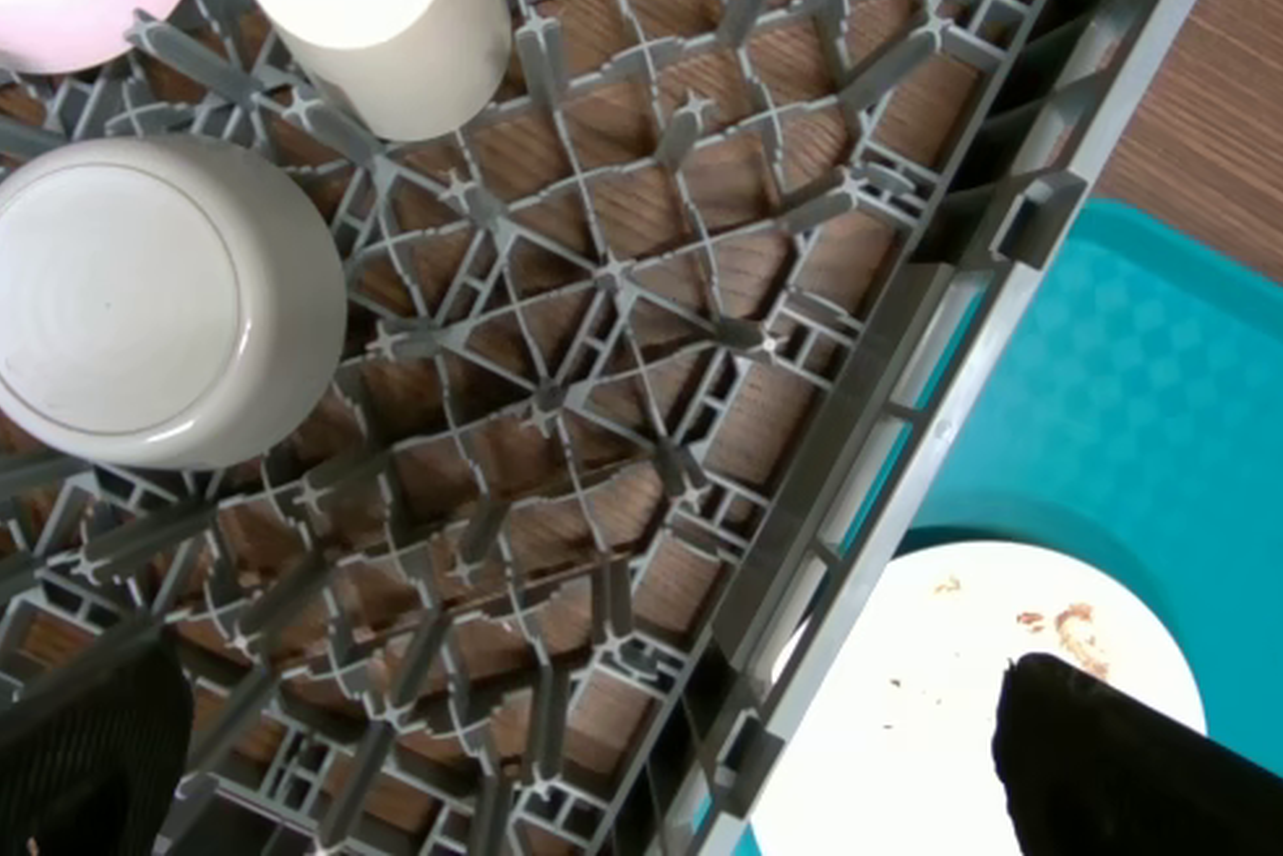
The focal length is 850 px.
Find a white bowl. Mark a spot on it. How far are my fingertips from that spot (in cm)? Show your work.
Where the fingertips would meet: at (588, 688), depth ≈ 9.5 cm
White bowl: at (152, 280), depth ≈ 25.0 cm
Forward = object depth - fingertip depth = 25.0 - 9.5 = 15.5 cm
Right of the fingertips ≈ -13.1 cm
Down from the fingertips ≈ -6.6 cm
Total distance = √(forward² + right² + down²) = √(15.5² + (-13.1)² + (-6.6)²) = 21.3 cm
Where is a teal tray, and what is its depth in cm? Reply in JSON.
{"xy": [1153, 455], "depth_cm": 35.2}
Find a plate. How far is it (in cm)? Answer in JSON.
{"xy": [882, 781], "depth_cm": 35.5}
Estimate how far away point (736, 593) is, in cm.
33.4
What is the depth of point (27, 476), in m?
0.302
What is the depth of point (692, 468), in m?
0.336
